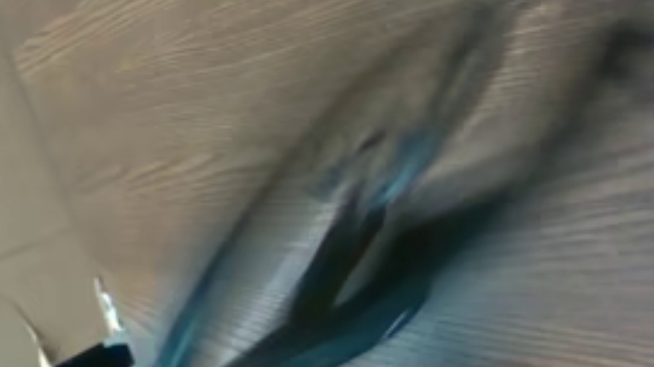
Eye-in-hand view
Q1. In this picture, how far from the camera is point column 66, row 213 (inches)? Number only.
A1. 37.3

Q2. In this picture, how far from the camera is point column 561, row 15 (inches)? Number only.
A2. 14.8

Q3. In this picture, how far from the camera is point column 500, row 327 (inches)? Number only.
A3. 19.0

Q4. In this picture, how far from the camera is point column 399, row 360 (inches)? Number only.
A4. 22.2

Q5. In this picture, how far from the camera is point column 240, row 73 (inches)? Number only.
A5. 22.3

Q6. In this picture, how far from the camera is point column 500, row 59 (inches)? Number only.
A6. 16.1

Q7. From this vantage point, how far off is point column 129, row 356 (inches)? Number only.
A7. 38.5

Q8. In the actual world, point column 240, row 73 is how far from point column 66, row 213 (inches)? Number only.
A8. 18.7

